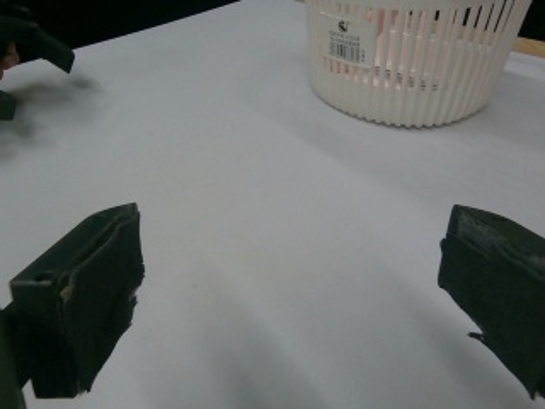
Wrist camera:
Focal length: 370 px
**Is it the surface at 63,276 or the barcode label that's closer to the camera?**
The surface at 63,276.

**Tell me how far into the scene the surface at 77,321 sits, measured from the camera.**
6.2 centimetres.

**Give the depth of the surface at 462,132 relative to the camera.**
27.1 centimetres.

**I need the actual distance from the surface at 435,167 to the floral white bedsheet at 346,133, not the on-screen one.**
This image doesn't seem to have a floral white bedsheet in it.

